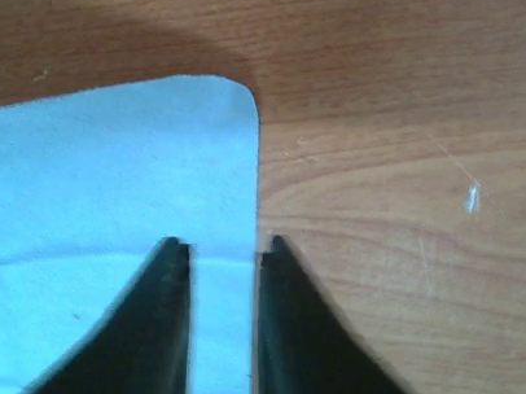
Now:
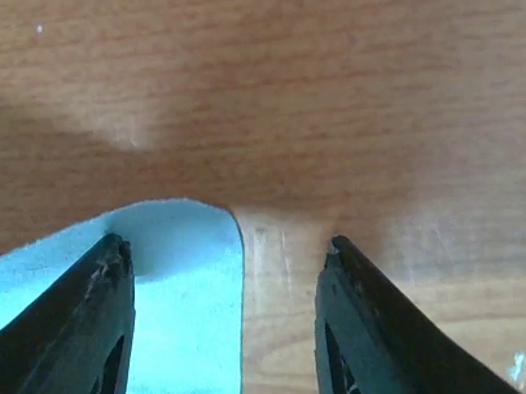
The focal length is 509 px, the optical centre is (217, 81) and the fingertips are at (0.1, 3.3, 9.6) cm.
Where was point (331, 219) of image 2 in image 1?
[316, 70]
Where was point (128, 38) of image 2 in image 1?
out of view
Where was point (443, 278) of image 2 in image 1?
[408, 120]
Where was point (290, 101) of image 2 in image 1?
out of view
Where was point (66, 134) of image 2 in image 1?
[107, 6]
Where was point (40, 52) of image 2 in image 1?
out of view
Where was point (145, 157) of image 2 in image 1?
[169, 22]
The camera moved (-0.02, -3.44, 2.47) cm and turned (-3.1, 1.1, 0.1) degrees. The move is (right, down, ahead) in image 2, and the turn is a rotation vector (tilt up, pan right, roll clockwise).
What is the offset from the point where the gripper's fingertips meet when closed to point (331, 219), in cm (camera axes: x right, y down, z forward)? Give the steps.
Match in image 1: (316, 70)
Lens distortion: small
With the camera's turn undone = (316, 70) rotated by (3.1, -1.1, -0.1) degrees = (306, 42)
Shift in y = 42 - 219 = -177 px
Pixels from centre = 42 - 81 = -39 px
Depth = (focal length × move down - pixels from centre × move ahead) / shift = (509 × (-3.44) - (-39) × 2.47) / (-177) = (-1750.96 - (-96.33)) / (-177) = -1654.63 / (-177) = 9.3 cm
Right of the camera = (x - centre x) × depth / focal length = (331 - 217) × 9.3 / 509 = 2.1 cm
Down from the camera = (y - centre y) × depth / focal length = (219 - 81) × 9.3 / 509 = 2.5 cm
Offset = (right, down, depth) - fingertips = (2.1, 2.5, 9.3) - (0.1, 3.3, 9.6) = (2.0, -0.8, -0.3) cm
If I closed now, would that point be between the fingertips? yes
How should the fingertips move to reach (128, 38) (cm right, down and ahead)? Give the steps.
Match in image 1: out of view, so can't triangulate
Depth by eye ≈ 8.8 cm
Right of the camera = (x - centre x) × depth / focal length = (128 - 217) × 8.8 / 509 = -1.5 cm
Down from the camera = (y - centre y) × depth / focal length = (38 - 81) × 8.8 / 509 = -0.7 cm
Offset = (right, down, depth) - fingertips = (-1.5, -0.7, 8.8) - (0.1, 3.3, 9.6) = (-1.6, -4.0, -0.8) cm
If I closed now, would that point be between the fingertips? no
